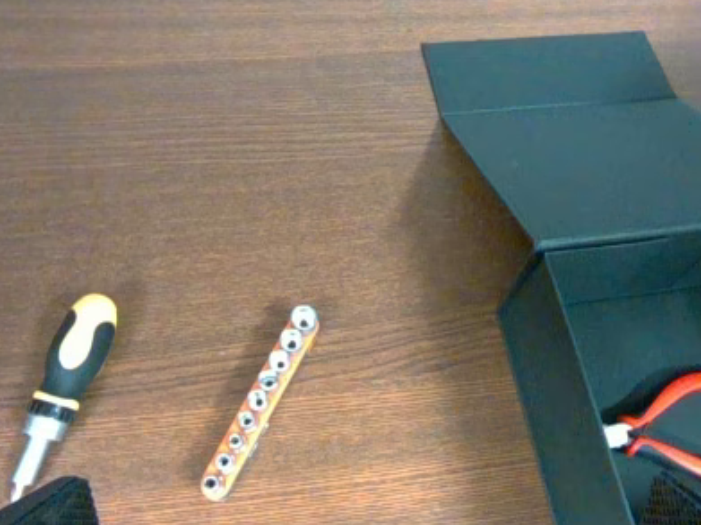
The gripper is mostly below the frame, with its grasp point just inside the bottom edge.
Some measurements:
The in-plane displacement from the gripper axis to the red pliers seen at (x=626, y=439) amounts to 5.9 inches right and 6.0 inches down.
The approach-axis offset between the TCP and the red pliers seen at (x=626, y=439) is 7.9 inches.
